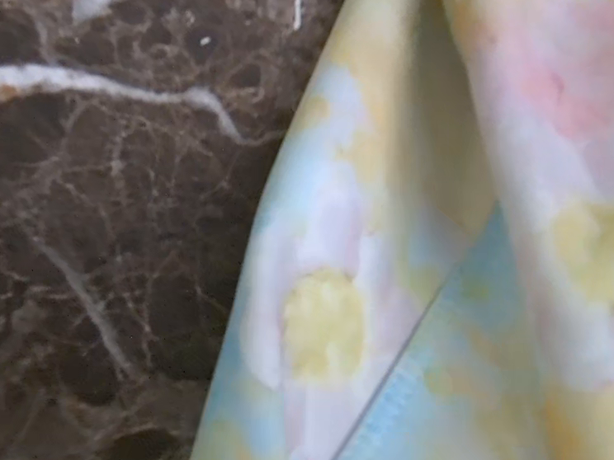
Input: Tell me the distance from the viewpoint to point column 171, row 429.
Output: About 0.106 metres.
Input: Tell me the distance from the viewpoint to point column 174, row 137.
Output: About 0.116 metres.
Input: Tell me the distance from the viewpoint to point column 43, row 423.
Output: About 0.096 metres.
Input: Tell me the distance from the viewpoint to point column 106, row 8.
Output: About 0.114 metres.
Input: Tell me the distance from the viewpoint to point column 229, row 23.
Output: About 0.125 metres.
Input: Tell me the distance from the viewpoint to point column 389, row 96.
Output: About 0.127 metres.
